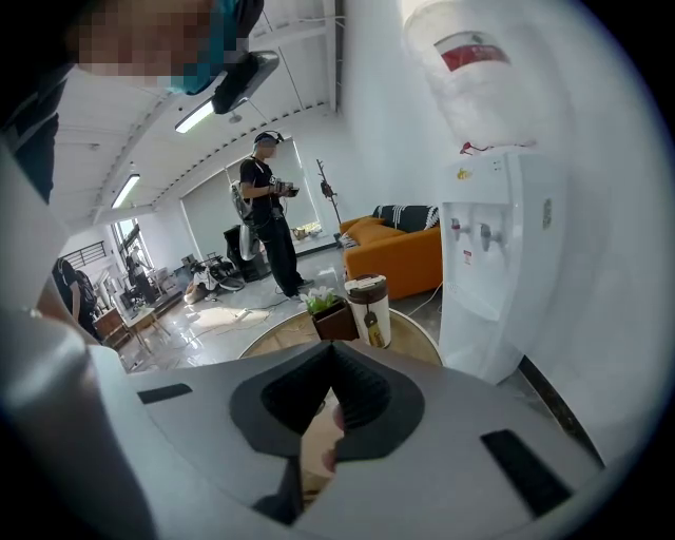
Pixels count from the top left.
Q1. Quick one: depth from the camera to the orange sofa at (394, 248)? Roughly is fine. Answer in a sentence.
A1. In this image, the depth of the orange sofa at (394, 248) is roughly 0.9 meters.

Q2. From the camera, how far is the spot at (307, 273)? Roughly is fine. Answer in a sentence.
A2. The spot at (307, 273) lies at roughly 2.4 meters from the camera.

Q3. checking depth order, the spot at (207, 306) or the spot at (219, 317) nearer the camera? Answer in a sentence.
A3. Measured from the camera, the closer of the spot at (207, 306) and the spot at (219, 317) is the spot at (219, 317).

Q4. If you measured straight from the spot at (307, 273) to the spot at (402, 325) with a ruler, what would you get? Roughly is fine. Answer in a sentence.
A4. The 3D distance between the spot at (307, 273) and the spot at (402, 325) comes to 2.1 meters.

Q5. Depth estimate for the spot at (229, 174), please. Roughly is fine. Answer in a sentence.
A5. Looking through the camera, the spot at (229, 174) is about 3.0 meters away.

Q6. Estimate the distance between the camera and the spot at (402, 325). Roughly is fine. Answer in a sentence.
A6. Seen from the camera, the spot at (402, 325) lies at a depth of 0.4 meters.

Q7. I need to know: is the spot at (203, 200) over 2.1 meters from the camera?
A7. Yes

